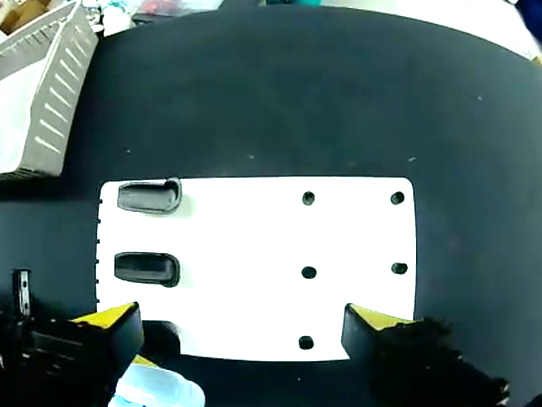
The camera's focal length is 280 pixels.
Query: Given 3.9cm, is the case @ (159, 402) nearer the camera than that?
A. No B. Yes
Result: A.
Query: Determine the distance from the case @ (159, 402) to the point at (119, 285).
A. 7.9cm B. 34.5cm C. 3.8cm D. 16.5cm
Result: D.
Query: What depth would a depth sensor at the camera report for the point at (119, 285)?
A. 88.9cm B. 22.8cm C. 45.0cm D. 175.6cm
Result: B.
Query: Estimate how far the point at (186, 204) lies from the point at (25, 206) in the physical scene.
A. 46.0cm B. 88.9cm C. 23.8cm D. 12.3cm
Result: C.
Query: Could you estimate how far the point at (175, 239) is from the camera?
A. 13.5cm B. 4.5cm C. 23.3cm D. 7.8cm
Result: C.
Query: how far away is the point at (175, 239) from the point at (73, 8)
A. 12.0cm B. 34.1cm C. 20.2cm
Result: B.
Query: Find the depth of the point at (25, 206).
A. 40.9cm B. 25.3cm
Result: B.
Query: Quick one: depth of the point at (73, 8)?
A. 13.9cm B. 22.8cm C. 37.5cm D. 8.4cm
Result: B.
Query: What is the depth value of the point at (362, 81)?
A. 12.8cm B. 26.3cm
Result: B.
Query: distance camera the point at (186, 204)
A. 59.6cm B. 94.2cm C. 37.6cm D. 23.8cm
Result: D.
